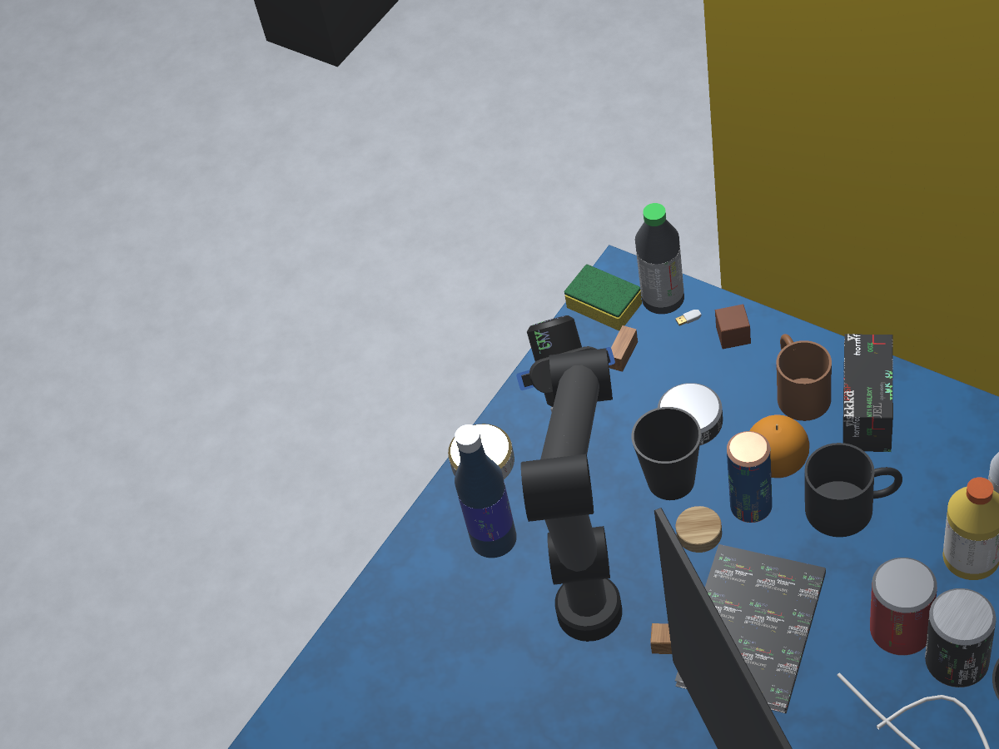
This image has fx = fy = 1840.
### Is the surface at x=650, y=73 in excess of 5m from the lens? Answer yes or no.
no

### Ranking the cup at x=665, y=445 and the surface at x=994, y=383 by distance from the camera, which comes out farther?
The more distant is the surface at x=994, y=383.

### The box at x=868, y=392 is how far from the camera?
2.34m from the camera.

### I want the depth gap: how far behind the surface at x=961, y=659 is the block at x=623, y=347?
Depth difference is 0.40m.

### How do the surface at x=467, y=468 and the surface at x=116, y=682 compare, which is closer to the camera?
The surface at x=467, y=468 is closer.

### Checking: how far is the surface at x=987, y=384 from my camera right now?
Roughly 2.94m.

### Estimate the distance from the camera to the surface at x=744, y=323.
It's about 2.48m away.

